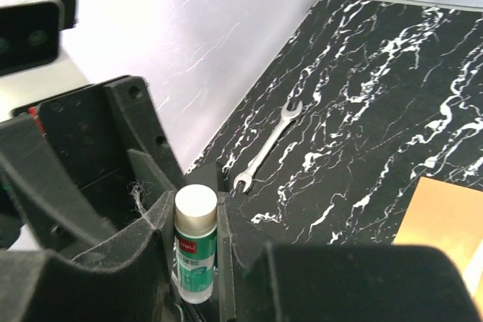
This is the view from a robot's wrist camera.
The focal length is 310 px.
- L/R offset to the orange-brown paper envelope at x=452, y=212 (centimetres; use signs: + is right): 32.7
- measured fingertip distance to the small white cap at x=196, y=197 (centimetres): 2.8
